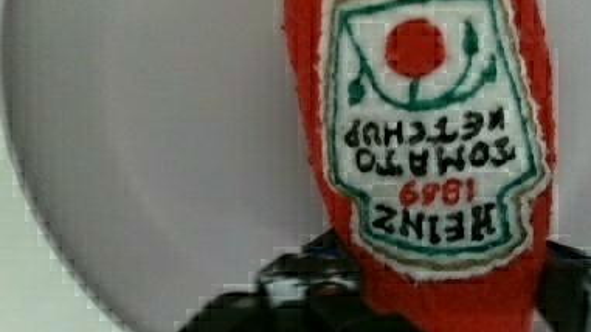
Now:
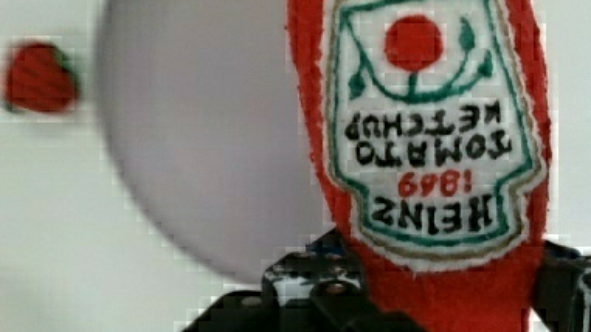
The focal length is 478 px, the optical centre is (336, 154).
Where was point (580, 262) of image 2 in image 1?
on the gripper
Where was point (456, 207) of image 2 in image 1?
moved
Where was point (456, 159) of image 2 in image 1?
moved
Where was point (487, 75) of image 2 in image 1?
moved
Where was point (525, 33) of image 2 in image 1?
moved
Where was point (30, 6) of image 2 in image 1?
out of view
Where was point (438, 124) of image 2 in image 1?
moved
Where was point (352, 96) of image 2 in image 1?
moved
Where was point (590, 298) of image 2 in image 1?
on the gripper
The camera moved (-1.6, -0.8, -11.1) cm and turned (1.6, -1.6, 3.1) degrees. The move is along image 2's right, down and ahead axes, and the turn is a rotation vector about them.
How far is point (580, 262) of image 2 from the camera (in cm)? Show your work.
Same point in image 1: it moves with the camera, so can't triangulate
Estimated depth ≈ 12.9 cm
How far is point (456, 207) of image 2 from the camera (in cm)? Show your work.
Same point in image 1: it moved, so can't triangulate
Estimated depth ≈ 13.2 cm
